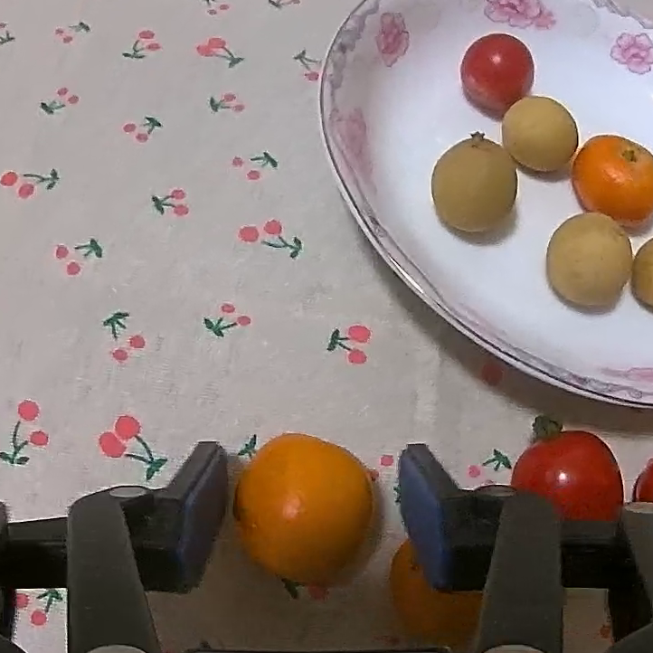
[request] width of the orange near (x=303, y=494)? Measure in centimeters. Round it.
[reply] I'd put it at 3 centimeters.
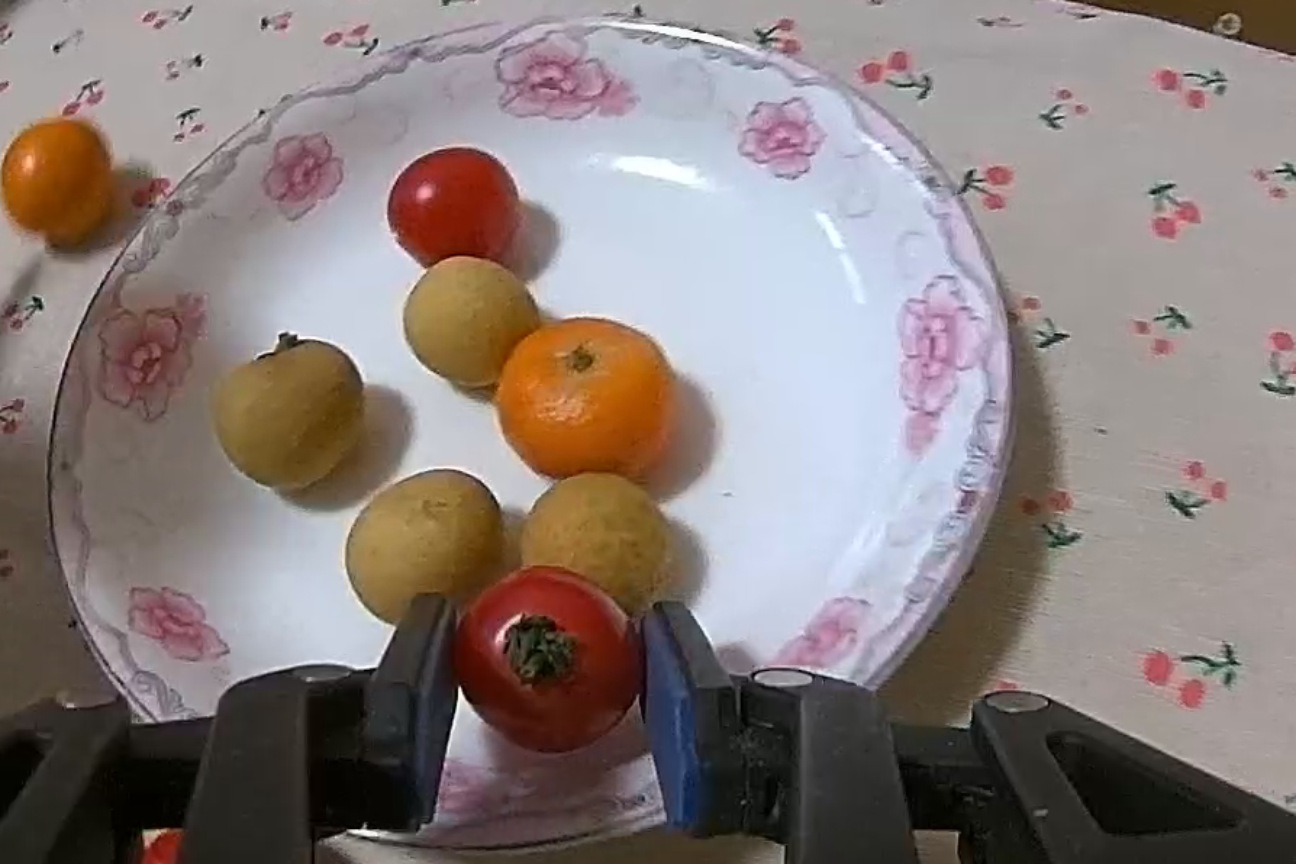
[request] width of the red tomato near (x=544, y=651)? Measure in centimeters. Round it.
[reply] I'd put it at 2 centimeters.
